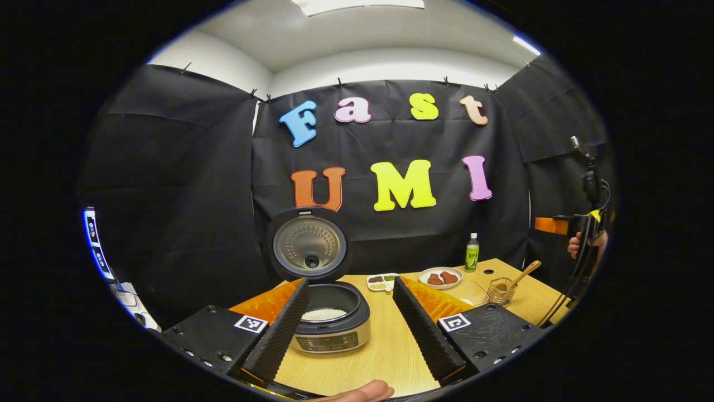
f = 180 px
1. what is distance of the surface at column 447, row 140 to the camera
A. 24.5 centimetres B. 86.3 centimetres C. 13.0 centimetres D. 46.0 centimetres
B.
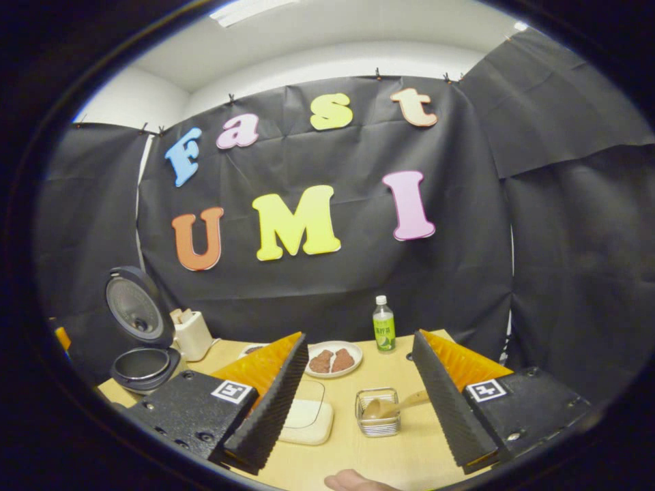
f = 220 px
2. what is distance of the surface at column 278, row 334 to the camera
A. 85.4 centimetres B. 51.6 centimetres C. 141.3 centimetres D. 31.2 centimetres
A.
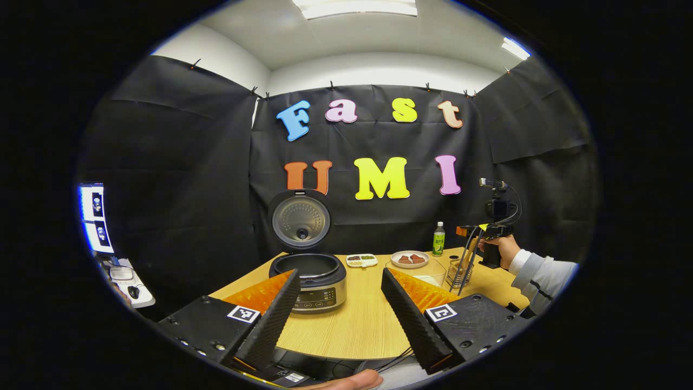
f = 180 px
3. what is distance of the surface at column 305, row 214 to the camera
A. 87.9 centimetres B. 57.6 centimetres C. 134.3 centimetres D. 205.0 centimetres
B.
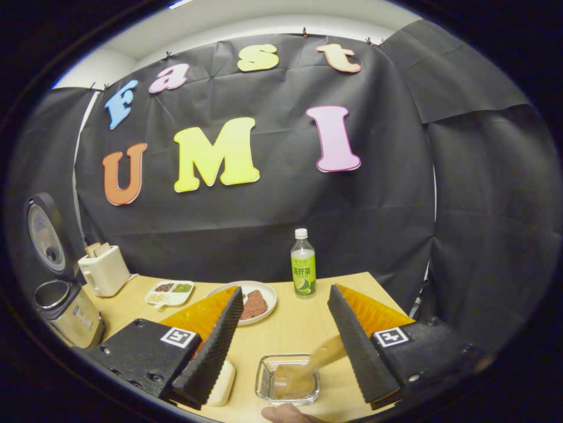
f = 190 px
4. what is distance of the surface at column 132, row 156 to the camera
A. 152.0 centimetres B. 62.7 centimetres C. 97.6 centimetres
B.
